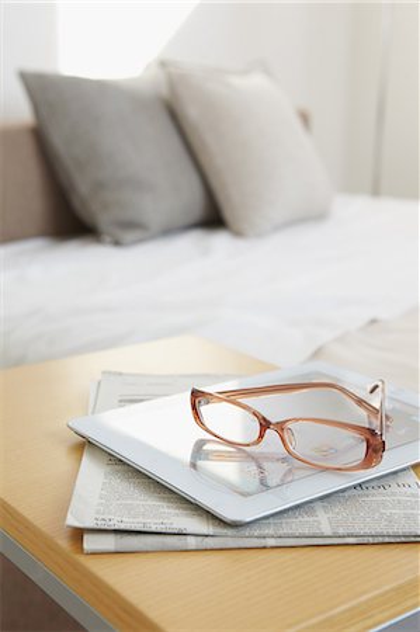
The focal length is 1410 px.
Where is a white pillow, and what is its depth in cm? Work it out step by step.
Pixel: (250, 148)
Endpoints: (166, 62), (301, 218)
Size in pixels = √((301 − 166)² + (218 − 62)²) = 206 px
Real size ≈ 50.7 cm
Distance from the camera = focal length × real size / size in pixels = 1410 × 50.7 / 206 = 347.0 cm
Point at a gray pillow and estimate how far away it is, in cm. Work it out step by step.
Pixel: (118, 156)
Endpoints: (27, 72), (187, 225)
Size in pixels = √((187 − 27)² + (225 − 72)²) = 221 px
Real size ≈ 51.3 cm
Distance from the camera = focal length × real size / size in pixels = 1410 × 51.3 / 221 = 327.3 cm
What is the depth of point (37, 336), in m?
2.36
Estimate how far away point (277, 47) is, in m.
4.62
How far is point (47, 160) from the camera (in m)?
3.33
